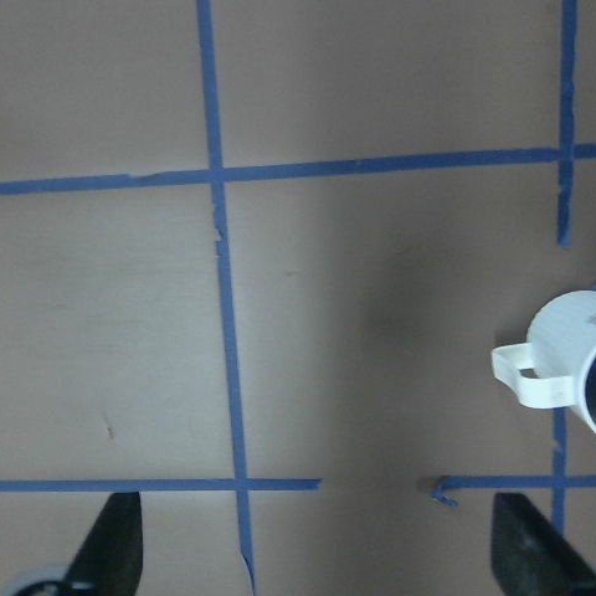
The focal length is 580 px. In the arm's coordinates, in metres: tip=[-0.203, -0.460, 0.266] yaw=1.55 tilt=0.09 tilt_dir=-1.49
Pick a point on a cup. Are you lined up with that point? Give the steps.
Cup: at (589, 359)
Going straight down, the gripper lands at: (320, 333)
Error right in the picture ≈ 0.149 m
Error up in the picture ≈ 0.001 m
Picture right, in the arm's axes = (cos(yaw), sin(yaw)) = (cos(1.55), sin(1.55)) = (0.021, 1.000)
Picture up, in the arm's axes = (-sin(yaw), cos(yaw)) = (-1.000, 0.021)
Move = error right × picture right + error up × picture up = 0.149 × (0.021, 1.000) + 0.001 × (-1.000, 0.021) = (0.002, 0.149) m
Target = tip + move = (-0.203, -0.460) + (0.002, 0.149) = (-0.201, -0.311) m
Length of the move = √(0.002² + 0.149²) = 0.149 m
Lined up (within 0.02 m)? 0.149 ≥ 0.02, so no
